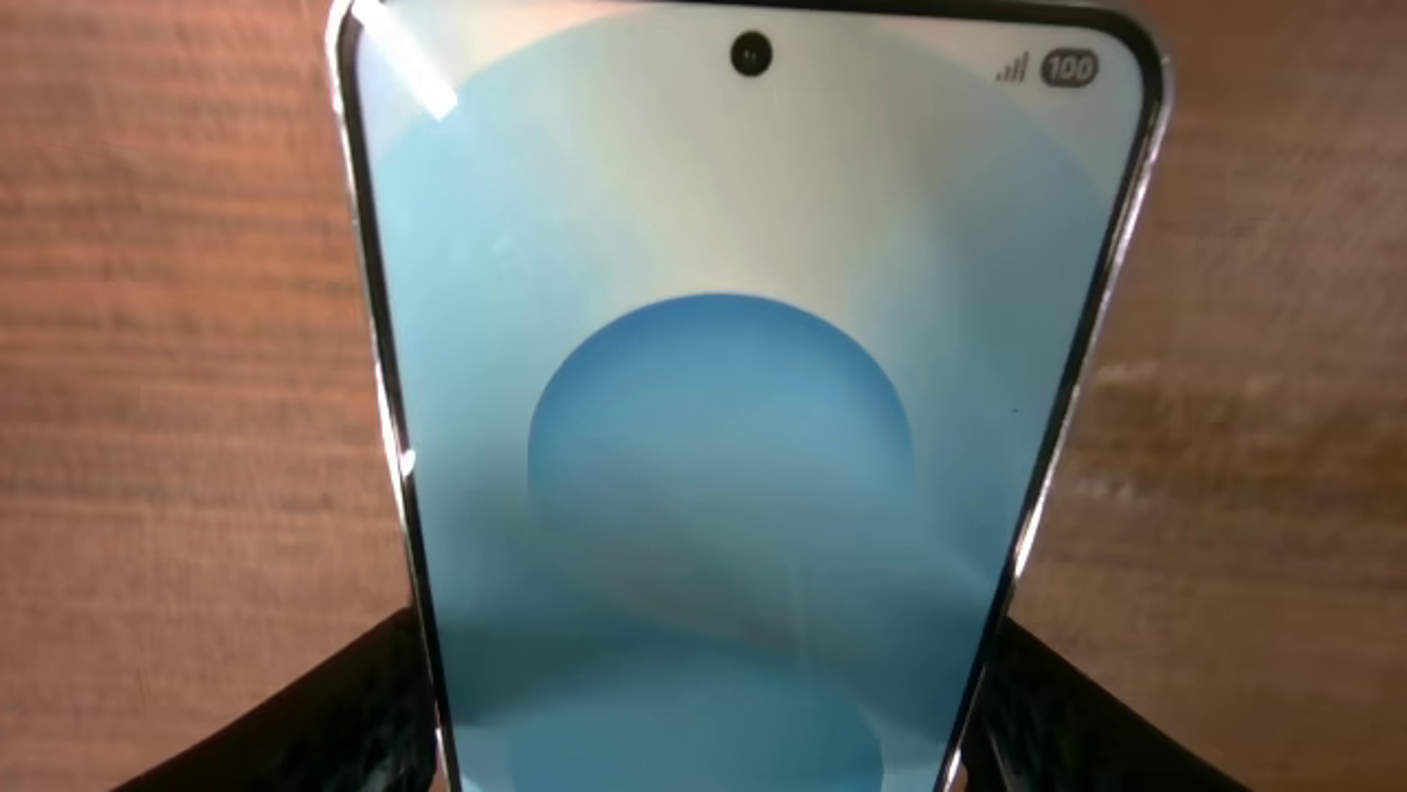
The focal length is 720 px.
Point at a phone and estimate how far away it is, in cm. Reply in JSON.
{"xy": [744, 221], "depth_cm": 6.1}
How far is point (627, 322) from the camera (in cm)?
6.4
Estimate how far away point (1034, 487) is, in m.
0.07
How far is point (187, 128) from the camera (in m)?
0.07
